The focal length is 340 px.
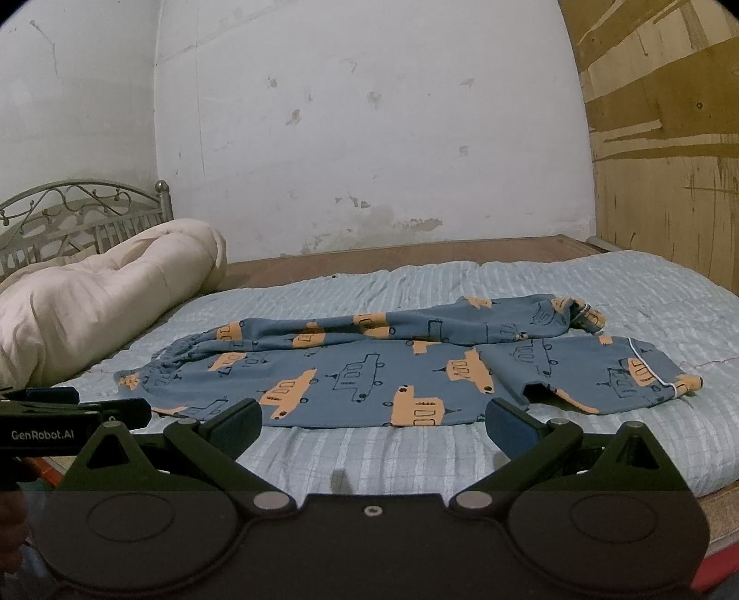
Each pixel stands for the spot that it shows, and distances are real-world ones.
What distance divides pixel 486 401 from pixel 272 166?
1681mm

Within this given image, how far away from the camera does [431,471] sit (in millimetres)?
196

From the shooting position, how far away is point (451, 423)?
0.788 ft

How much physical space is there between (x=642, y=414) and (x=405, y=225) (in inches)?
57.79

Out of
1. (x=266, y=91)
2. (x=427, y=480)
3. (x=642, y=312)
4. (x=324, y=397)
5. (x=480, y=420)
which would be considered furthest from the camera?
(x=266, y=91)

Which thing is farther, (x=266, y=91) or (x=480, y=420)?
(x=266, y=91)

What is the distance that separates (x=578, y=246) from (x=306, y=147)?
129.3cm

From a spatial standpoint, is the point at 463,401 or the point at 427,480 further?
the point at 463,401

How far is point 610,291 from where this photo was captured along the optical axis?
1.611ft

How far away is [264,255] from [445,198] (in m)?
0.982

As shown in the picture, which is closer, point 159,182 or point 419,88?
point 419,88

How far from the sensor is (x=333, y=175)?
1552mm

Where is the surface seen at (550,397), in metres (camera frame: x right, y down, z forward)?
(0.139, 0.063, 0.242)

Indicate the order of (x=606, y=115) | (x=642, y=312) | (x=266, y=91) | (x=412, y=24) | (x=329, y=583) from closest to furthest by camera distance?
1. (x=329, y=583)
2. (x=642, y=312)
3. (x=606, y=115)
4. (x=412, y=24)
5. (x=266, y=91)

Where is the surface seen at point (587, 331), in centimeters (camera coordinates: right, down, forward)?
(25.4, 1.7, 35.6)

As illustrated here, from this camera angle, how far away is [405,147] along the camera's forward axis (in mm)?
1440

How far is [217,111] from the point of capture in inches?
59.85

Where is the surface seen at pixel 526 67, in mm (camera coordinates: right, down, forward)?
(708, -1160, 1173)

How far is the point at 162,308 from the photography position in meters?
0.714

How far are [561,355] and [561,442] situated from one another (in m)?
0.273

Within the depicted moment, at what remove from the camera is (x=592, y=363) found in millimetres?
282

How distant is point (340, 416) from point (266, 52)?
1912 millimetres

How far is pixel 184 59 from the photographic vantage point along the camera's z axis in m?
1.415
